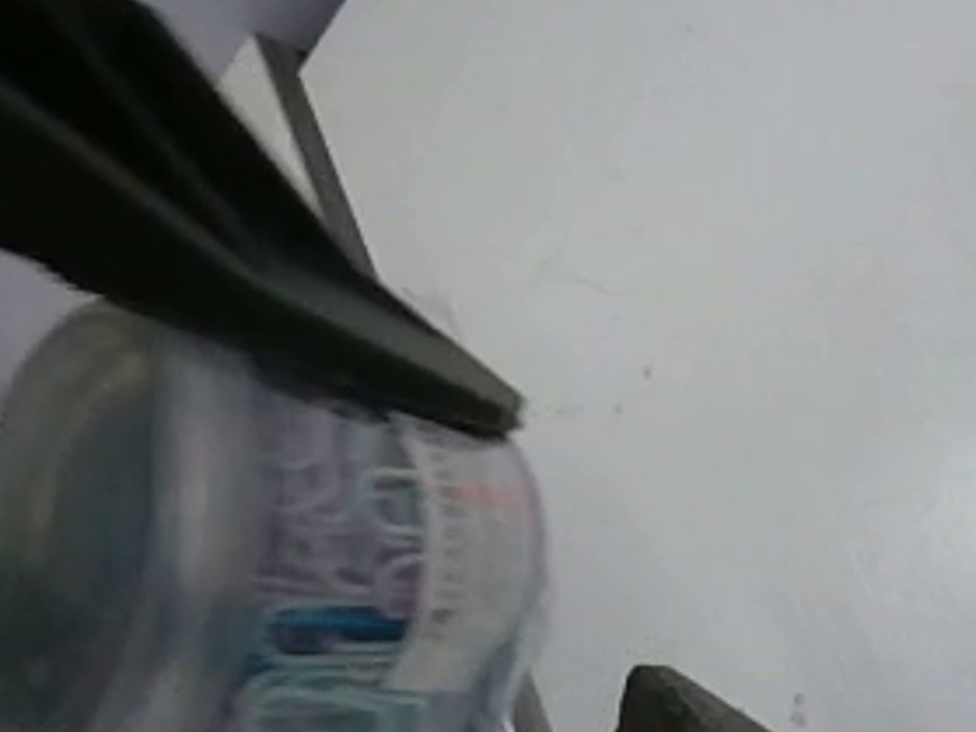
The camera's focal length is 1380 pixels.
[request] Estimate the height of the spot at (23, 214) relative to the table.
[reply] ~26.3 cm
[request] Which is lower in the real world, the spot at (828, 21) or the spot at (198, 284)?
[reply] The spot at (828, 21)
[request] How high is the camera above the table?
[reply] ~30.9 cm
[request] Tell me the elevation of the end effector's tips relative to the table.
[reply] ~23.1 cm
